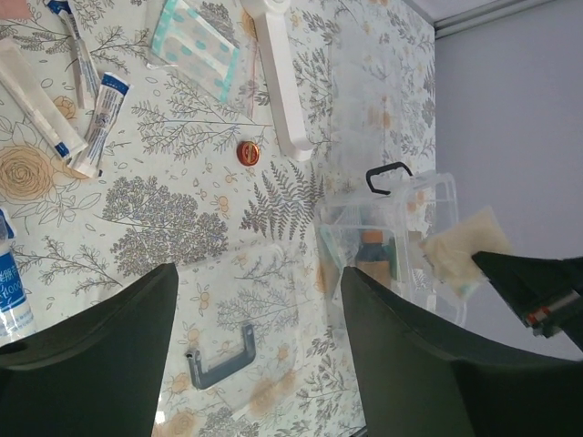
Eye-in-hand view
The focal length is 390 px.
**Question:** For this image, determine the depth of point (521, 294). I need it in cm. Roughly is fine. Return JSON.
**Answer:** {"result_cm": 41}

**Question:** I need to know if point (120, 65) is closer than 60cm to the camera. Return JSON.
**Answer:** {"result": true}

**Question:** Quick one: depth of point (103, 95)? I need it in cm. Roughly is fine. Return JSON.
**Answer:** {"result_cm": 29}

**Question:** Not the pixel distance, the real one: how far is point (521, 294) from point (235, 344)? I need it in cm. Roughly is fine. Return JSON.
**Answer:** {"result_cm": 29}

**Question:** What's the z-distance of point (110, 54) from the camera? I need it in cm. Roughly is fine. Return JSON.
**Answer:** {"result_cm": 31}

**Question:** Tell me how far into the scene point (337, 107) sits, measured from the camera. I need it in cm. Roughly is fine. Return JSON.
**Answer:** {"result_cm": 55}

